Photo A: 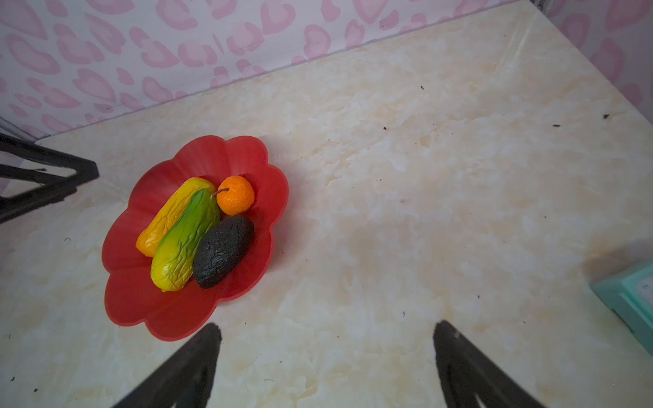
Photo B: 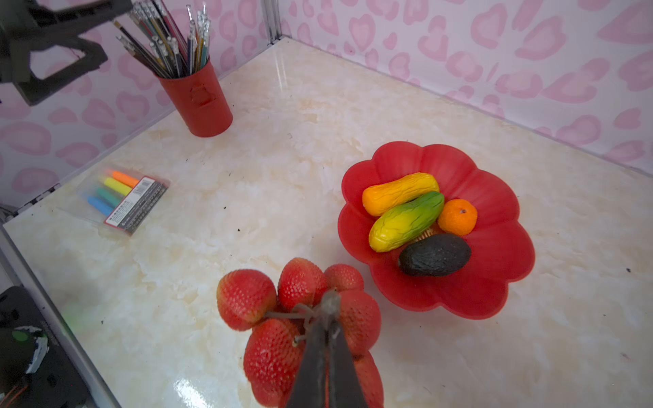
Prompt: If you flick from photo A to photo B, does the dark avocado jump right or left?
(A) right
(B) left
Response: A

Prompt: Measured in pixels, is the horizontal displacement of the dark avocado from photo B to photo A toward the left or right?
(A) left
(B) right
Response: A

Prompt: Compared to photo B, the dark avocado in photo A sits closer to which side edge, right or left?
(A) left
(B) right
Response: A

